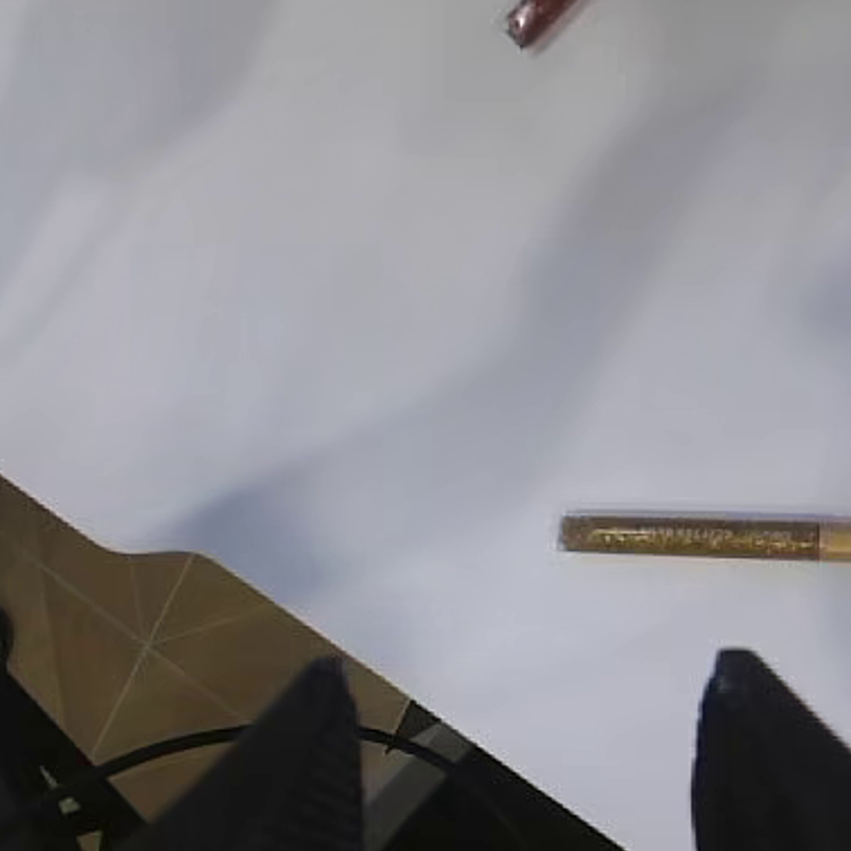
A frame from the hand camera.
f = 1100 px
In which direction and by how much should the end effector translate sideways to align with the gold glue pen @ (x=741, y=536) (inches)? Round it. right 3 inches
What forward distance along the gripper's axis separates the fingertips from the gold glue pen @ (x=741, y=536) (inches)? Round it. 10 inches
